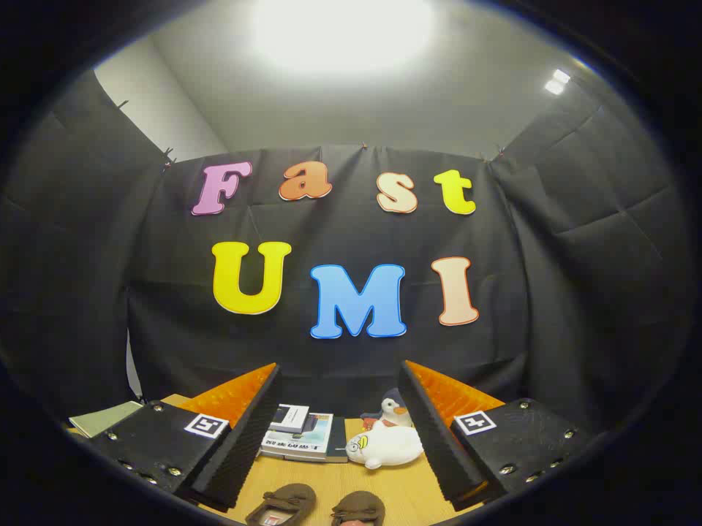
(1) Range to the spot at pixel (266, 99)? Measure in inches.
Solution: 73.0 inches
(2) The spot at pixel (255, 131) further away than the spot at pixel (379, 353)?
Solution: yes
(3) Depth to the spot at pixel (392, 237), please. Measure in inches.
Solution: 36.2 inches
(4) I need to know: is the spot at pixel (357, 244) over 20 inches from the camera?
Solution: yes
(5) Let me know the depth of the spot at pixel (424, 248). Measure in inches.
Solution: 35.6 inches
